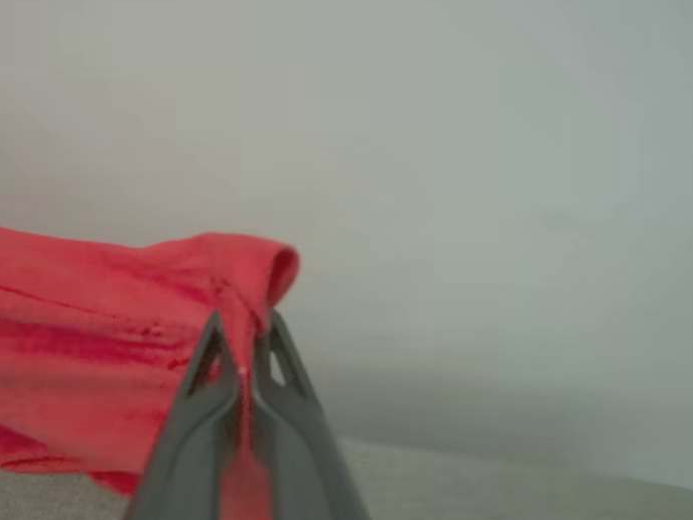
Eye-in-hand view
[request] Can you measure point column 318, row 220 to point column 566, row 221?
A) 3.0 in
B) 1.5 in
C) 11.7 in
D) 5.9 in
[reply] D) 5.9 in
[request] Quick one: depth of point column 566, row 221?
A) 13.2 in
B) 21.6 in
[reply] A) 13.2 in
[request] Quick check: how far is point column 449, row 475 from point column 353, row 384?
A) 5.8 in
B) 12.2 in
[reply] A) 5.8 in
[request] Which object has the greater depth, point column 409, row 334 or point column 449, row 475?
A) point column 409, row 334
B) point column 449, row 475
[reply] A) point column 409, row 334
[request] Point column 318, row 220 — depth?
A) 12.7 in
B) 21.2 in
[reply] A) 12.7 in
